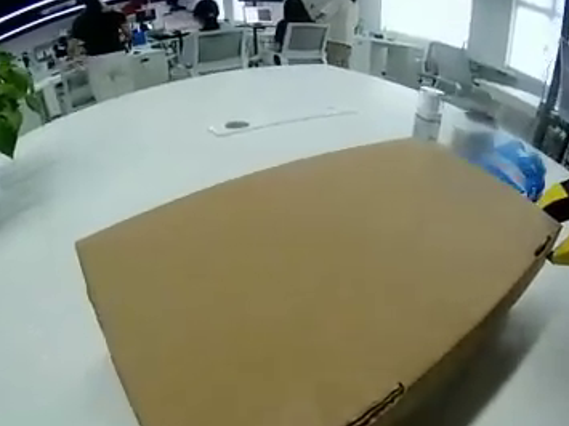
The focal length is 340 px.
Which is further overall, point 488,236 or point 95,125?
point 95,125

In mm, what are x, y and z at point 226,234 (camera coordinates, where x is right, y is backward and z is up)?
(-26, -153, -10)

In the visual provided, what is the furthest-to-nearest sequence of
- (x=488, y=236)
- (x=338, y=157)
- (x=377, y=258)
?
(x=338, y=157) > (x=488, y=236) > (x=377, y=258)

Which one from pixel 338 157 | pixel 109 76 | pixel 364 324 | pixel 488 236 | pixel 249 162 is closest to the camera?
pixel 364 324

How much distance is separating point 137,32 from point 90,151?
520.4 cm

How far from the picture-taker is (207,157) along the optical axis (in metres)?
0.463

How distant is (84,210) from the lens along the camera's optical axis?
362 mm

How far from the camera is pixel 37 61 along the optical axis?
372.5 cm

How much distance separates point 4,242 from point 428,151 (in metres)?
0.478

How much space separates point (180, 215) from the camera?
6.62 inches

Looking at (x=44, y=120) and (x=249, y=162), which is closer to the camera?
(x=249, y=162)

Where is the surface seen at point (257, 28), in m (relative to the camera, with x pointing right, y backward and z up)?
(-0.230, -3.281, 2.056)

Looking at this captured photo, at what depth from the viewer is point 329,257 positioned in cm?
14.1

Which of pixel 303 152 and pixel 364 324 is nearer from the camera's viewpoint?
pixel 364 324

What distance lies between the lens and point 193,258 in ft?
0.457

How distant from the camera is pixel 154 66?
107.06 inches

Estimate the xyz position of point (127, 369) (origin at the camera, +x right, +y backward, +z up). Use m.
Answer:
(-0.053, -0.094, -0.050)

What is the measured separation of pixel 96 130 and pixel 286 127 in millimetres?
408

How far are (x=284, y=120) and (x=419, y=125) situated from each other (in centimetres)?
25.7

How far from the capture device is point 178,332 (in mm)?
107

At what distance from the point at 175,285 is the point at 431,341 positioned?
0.100 metres

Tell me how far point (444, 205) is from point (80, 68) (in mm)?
3072

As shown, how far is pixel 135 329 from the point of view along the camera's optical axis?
108mm
